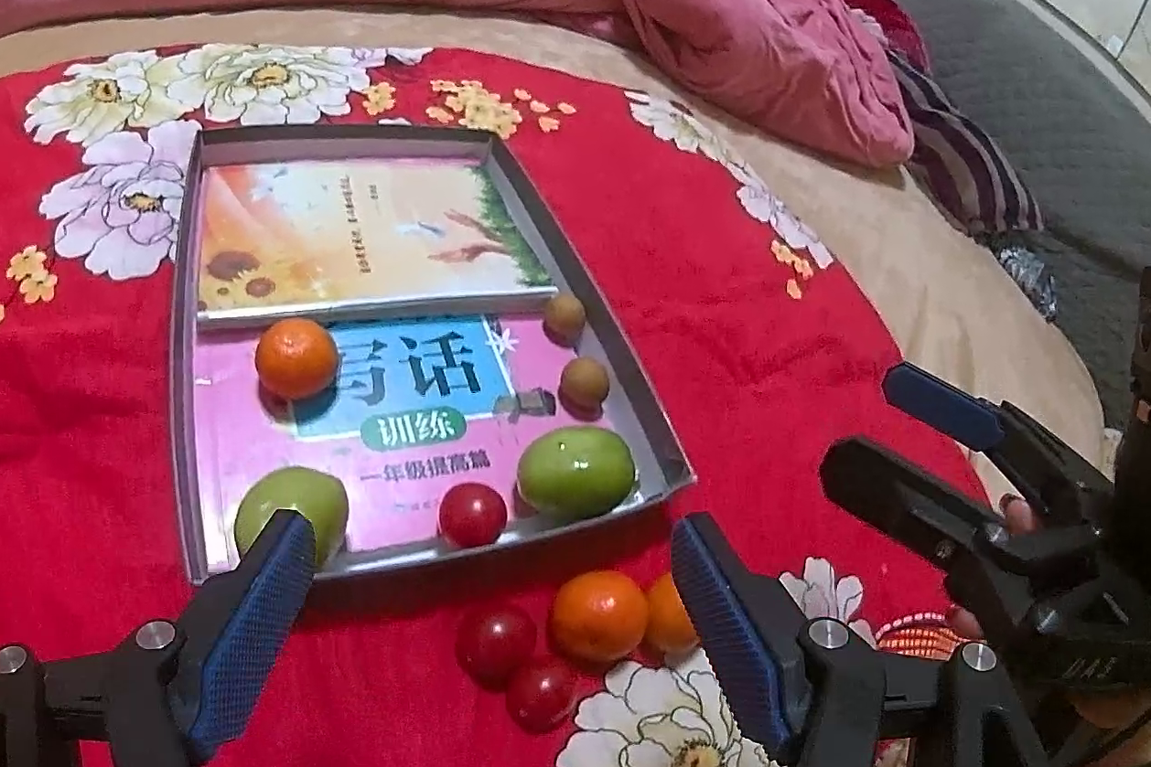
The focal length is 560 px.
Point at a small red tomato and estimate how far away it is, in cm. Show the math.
Pixel: (471, 509)
Edge pixels: (439, 515), (507, 515)
Apparent span = 507 − 439 = 68 px
Actual span ≈ 2.8 cm
Distance = focal length × actual span / apparent span = 560 × 2.8 / 68 = 23.1 cm
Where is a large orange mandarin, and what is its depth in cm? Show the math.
Pixel: (293, 352)
Edge pixels: (286, 319), (306, 398)
Apparent span = √((306 − 286)² + (398 − 319)²) = 81 px
Actual span ≈ 3.7 cm
Distance = focal length × actual span / apparent span = 560 × 3.7 / 81 = 25.6 cm
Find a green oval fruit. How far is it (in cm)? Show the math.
Pixel: (578, 472)
Edge pixels: (517, 487), (632, 458)
Apparent span = √((632 − 517)² + (487 − 458)²) = 119 px
Actual span ≈ 5.3 cm
Distance = focal length × actual span / apparent span = 560 × 5.3 / 119 = 24.9 cm
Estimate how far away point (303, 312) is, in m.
0.275
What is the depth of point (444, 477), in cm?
25.5
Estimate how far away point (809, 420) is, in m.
0.344
